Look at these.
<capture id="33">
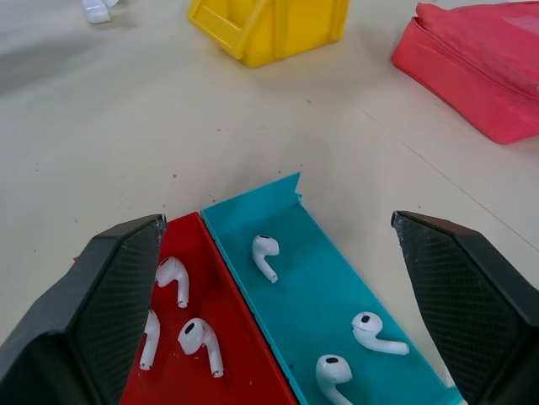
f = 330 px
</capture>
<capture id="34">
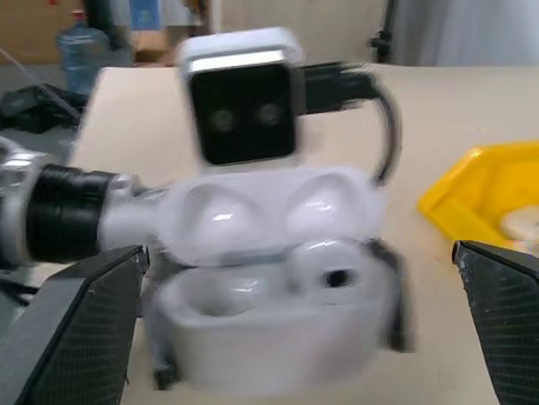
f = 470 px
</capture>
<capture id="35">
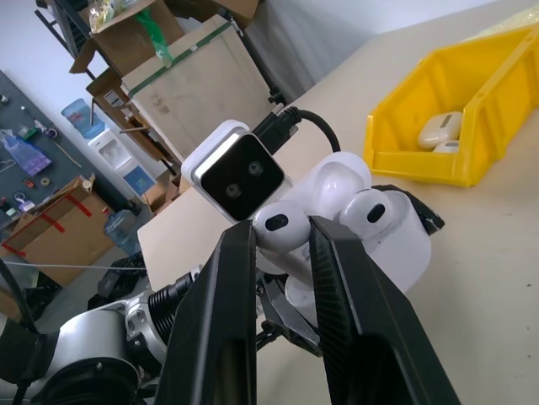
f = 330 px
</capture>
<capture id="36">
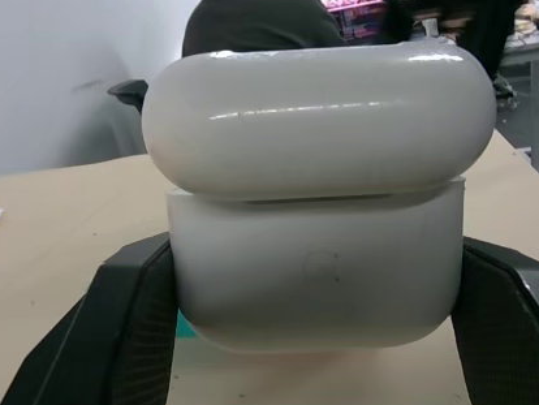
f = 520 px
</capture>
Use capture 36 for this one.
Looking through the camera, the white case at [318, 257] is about 8 cm away.
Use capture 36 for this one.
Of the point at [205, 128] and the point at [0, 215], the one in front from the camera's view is the point at [205, 128].
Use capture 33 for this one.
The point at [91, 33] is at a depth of 45 cm.
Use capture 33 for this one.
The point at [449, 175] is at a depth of 28 cm.
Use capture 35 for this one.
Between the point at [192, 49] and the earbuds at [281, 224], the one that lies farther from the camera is the point at [192, 49].
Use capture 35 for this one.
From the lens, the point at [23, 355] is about 21 cm away.
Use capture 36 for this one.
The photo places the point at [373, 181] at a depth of 8 cm.
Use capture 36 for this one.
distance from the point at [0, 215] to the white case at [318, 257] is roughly 62 cm
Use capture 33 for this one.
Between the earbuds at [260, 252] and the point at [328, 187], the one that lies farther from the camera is the point at [328, 187].
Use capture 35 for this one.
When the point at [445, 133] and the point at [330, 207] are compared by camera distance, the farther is the point at [445, 133].
